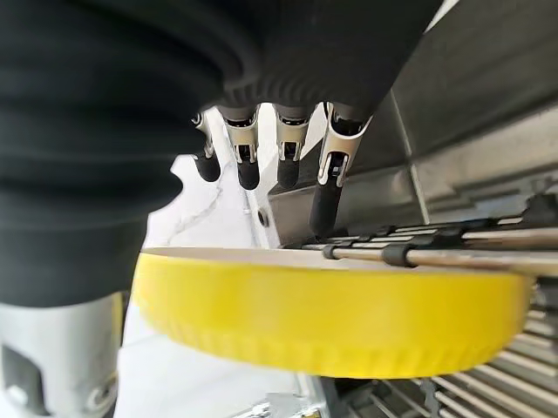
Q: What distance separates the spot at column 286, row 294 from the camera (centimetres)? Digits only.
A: 10.2
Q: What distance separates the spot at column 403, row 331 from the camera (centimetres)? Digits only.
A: 9.9
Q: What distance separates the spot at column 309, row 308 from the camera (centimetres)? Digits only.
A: 10.1
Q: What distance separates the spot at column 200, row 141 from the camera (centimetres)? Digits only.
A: 6.6
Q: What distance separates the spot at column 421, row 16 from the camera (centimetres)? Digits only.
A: 5.6
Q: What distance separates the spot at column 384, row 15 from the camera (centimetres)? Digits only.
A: 5.6
